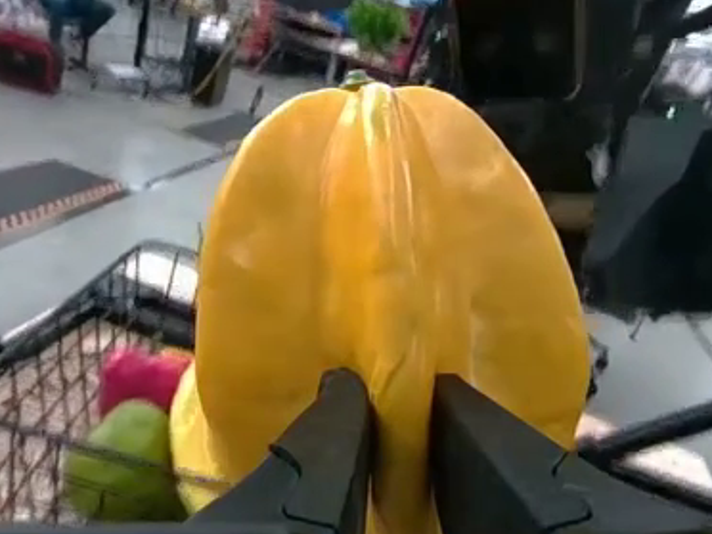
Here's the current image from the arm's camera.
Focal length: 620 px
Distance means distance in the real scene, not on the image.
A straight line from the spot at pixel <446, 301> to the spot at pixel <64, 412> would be 48 centimeters long.
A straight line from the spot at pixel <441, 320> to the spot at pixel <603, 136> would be 15 centimeters long.
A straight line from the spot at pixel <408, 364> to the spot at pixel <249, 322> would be 3 centimeters long.
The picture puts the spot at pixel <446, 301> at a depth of 11 centimeters.
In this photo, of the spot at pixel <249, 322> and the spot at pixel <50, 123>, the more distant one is the spot at pixel <50, 123>.
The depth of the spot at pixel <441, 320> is 11 centimeters.
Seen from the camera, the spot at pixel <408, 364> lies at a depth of 10 centimeters.
